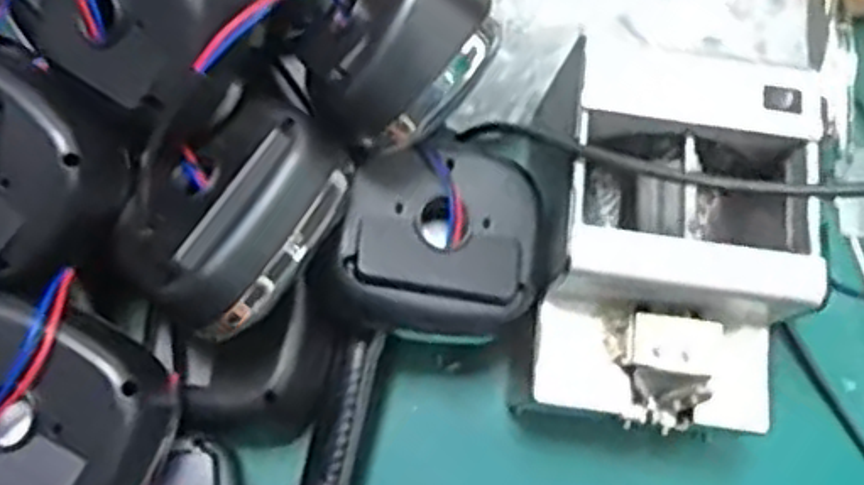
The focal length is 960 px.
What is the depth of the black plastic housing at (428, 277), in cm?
51.2
